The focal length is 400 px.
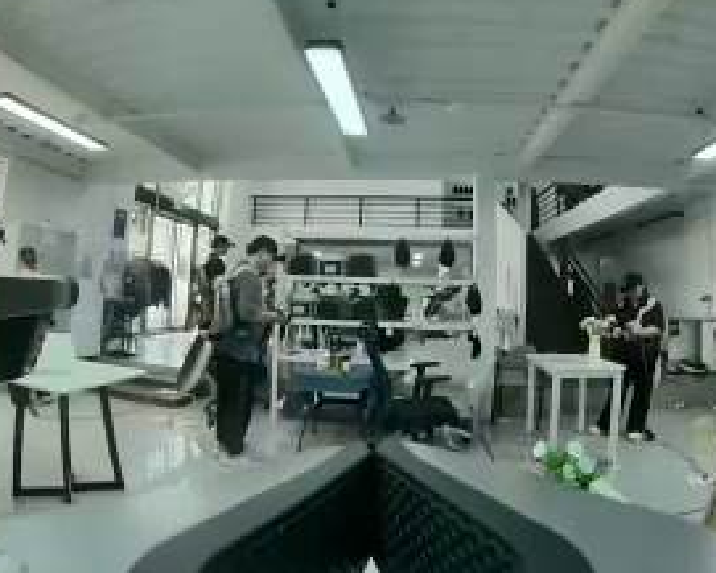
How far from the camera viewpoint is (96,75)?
2556 millimetres

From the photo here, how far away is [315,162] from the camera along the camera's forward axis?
4.400 m

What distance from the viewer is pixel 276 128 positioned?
145.79 inches

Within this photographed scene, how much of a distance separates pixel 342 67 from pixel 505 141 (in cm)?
239.8

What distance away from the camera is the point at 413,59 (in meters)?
2.475

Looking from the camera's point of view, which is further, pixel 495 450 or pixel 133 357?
pixel 133 357

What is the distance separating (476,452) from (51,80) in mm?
4338

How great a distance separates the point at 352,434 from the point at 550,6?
3462 mm

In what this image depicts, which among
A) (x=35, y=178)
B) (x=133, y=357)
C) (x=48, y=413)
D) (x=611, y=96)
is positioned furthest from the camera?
(x=133, y=357)

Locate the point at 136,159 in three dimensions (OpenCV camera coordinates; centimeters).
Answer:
(-288.5, -159.0, 468.6)

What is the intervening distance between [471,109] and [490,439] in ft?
9.423

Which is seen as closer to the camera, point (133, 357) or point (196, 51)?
point (196, 51)

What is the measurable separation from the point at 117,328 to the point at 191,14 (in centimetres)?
489.2

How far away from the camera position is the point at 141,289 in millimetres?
5800

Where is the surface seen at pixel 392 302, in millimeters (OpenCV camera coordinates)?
(328, 154, 3851)

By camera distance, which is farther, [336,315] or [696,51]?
[336,315]

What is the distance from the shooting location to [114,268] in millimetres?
5404

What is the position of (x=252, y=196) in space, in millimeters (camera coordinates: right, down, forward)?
(-1436, -1200, 5252)

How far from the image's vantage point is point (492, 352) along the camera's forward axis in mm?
3856

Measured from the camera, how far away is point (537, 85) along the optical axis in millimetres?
2676

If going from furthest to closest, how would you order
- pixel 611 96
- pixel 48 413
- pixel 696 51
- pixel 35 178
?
pixel 35 178, pixel 48 413, pixel 611 96, pixel 696 51

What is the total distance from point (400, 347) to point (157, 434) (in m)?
2.991

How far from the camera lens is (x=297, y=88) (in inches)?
114.15
